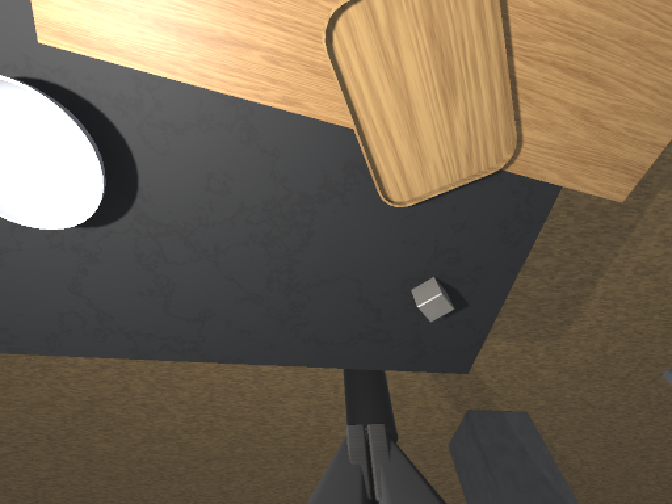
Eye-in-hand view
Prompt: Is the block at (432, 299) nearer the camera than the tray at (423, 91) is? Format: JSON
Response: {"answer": false}

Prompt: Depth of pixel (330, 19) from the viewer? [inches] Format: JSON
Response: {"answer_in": 10.7}

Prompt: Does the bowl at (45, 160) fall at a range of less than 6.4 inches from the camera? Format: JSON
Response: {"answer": false}

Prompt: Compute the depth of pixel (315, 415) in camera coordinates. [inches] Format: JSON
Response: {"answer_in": 81.5}

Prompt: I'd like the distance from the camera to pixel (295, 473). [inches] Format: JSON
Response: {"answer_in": 96.6}

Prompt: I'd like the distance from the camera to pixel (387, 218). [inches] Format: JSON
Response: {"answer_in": 14.8}

